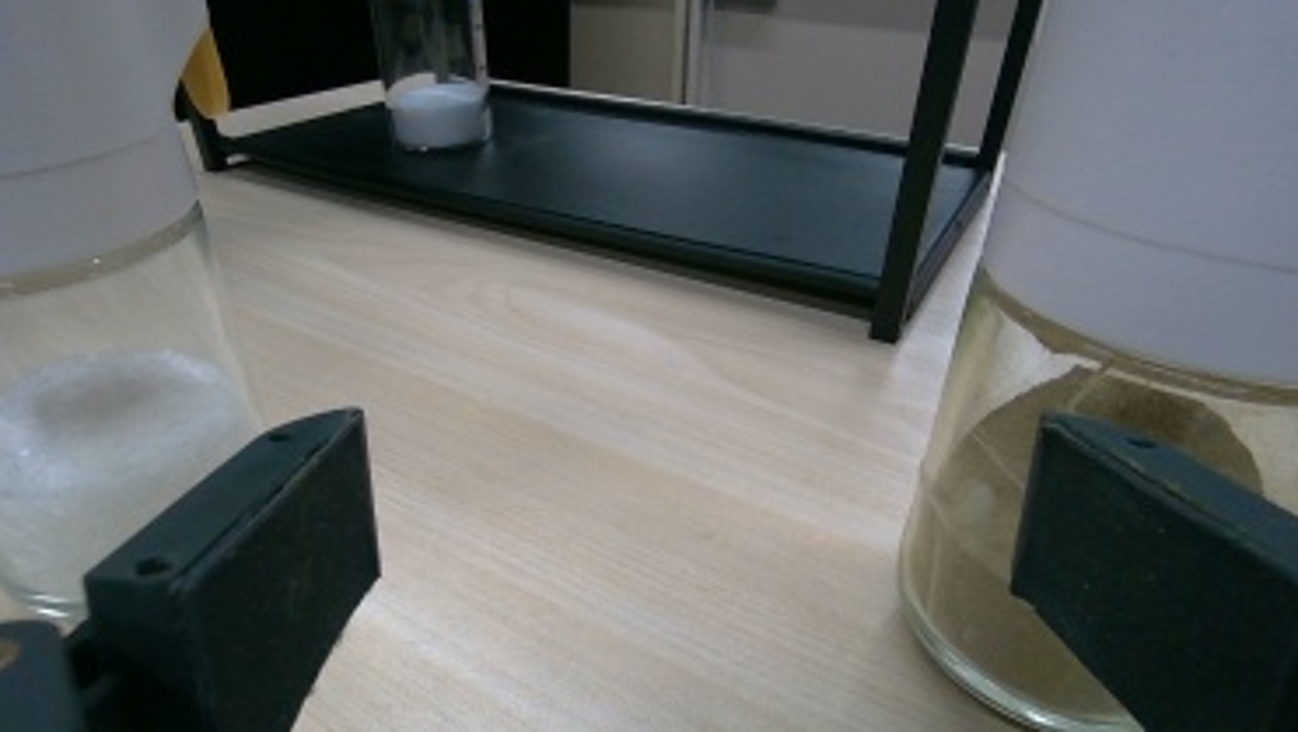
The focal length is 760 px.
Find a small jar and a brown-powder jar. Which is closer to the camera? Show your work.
Small jar: pixel (428, 57), depth ≈ 40.4 cm
Brown-powder jar: pixel (1180, 323), depth ≈ 9.8 cm
Depths: 9.8 < 40.4
Closer to the camera: brown-powder jar
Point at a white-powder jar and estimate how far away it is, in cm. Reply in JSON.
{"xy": [36, 323], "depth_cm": 12.2}
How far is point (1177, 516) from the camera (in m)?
0.071
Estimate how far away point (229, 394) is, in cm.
15.7
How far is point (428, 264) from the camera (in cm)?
32.7
